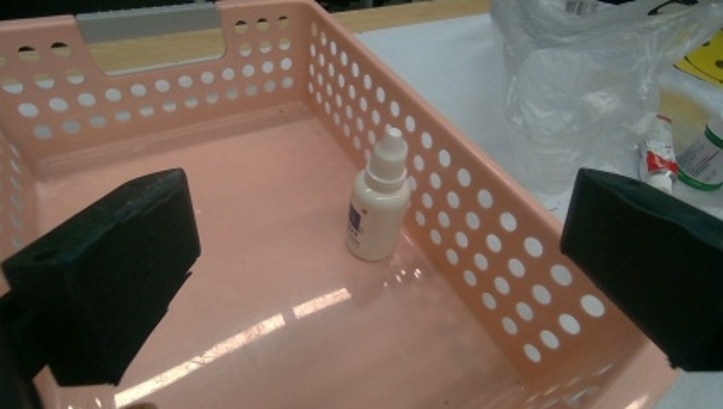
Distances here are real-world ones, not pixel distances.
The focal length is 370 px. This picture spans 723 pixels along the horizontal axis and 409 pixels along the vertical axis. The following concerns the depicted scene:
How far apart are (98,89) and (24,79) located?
0.034 m

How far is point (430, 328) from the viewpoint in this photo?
0.198m

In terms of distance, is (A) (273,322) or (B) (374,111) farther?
(B) (374,111)

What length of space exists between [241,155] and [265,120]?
1.76 inches

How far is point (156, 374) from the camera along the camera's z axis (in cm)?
16.8

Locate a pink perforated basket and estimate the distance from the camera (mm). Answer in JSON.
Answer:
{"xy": [476, 222], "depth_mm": 179}

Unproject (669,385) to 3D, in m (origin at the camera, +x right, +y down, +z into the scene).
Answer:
(0.091, 0.054, 0.109)

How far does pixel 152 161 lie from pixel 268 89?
0.101m

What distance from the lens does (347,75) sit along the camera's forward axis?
0.796 feet

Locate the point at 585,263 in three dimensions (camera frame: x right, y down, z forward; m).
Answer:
(0.049, 0.013, 0.080)

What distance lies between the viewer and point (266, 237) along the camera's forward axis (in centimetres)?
22.4

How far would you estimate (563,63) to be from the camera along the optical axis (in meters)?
0.208

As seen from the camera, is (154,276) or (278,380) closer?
(154,276)

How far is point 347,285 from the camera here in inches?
8.23

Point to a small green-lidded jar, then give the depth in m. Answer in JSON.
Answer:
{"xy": [703, 157], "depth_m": 0.287}

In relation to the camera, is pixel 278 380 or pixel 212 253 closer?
pixel 278 380

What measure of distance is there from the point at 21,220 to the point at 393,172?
0.651 feet

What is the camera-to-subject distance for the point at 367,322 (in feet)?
0.642

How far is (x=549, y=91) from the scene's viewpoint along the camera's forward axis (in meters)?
0.211
